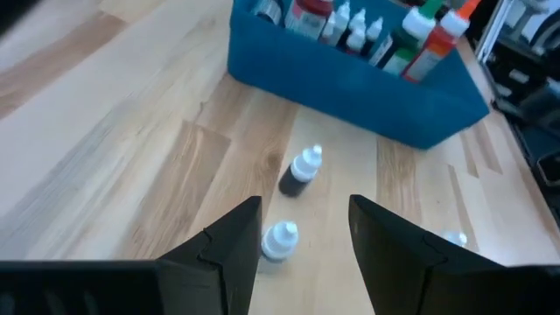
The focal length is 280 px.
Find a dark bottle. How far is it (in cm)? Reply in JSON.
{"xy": [298, 176], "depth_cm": 19.6}
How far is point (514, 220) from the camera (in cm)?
30.0
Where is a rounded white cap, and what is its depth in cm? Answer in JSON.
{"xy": [453, 23], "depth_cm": 30.6}
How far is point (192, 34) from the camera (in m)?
0.29
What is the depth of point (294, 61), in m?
0.25
